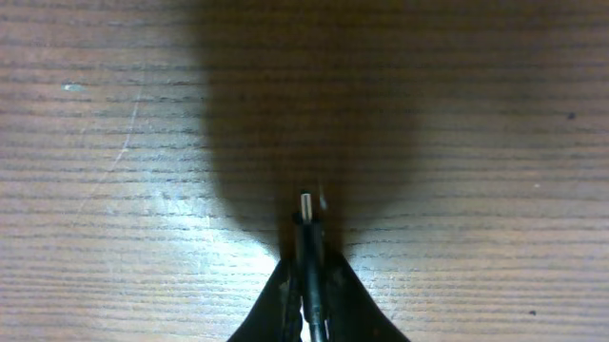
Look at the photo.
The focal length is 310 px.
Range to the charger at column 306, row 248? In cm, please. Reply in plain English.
8.5 cm.
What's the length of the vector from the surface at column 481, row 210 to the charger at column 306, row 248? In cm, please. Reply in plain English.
It's about 4.9 cm.
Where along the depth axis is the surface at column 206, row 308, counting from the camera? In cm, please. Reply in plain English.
Roughly 10.5 cm.
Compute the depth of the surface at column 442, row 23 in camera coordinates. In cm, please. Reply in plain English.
I'd estimate 6.2 cm.
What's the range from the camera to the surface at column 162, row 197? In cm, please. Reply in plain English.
It's about 8.3 cm away.
